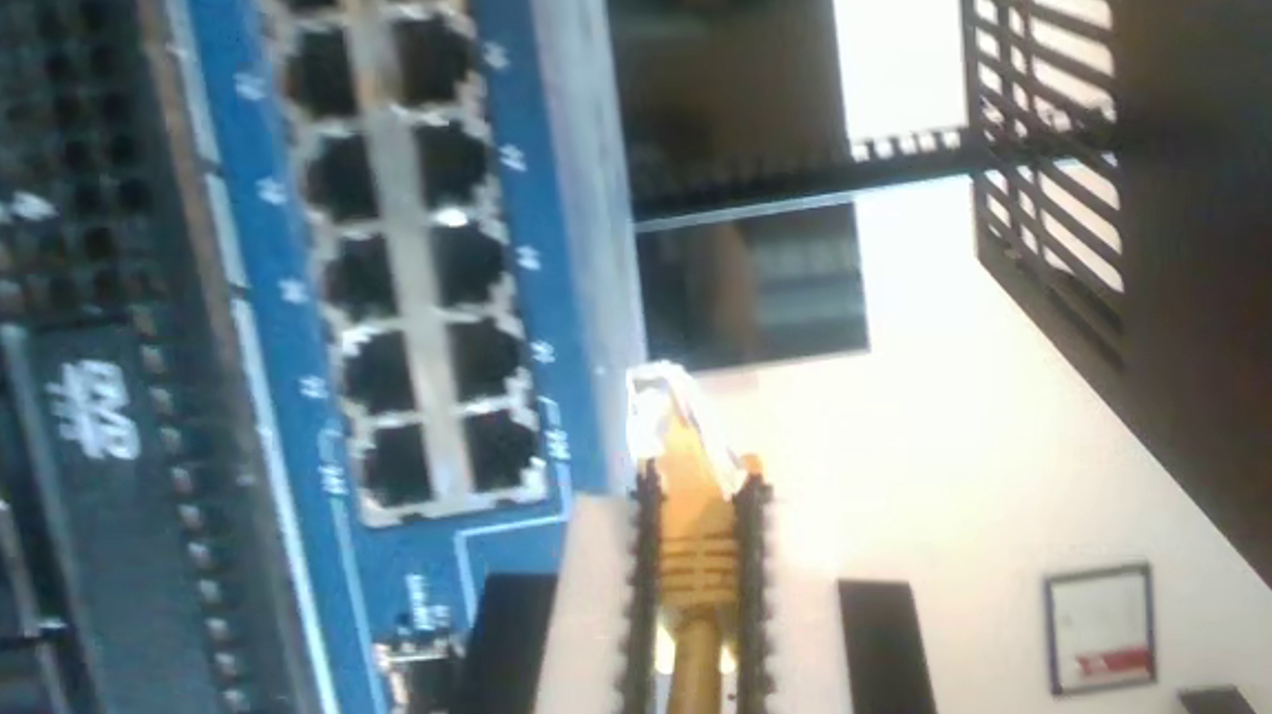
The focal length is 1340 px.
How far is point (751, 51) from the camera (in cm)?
102.7
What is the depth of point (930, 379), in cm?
336.0
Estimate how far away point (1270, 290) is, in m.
0.321
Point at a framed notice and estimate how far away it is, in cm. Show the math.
Pixel: (1098, 609)
Edges: (1049, 633), (1153, 626)
Size in the image = sqrt((1153 - 1049)^2 + (633 - 626)^2) = 104 px
True size: about 28.4 cm
Depth = focal length * true size / size in the image = 1340 * 28.4 / 104 = 365.9 cm
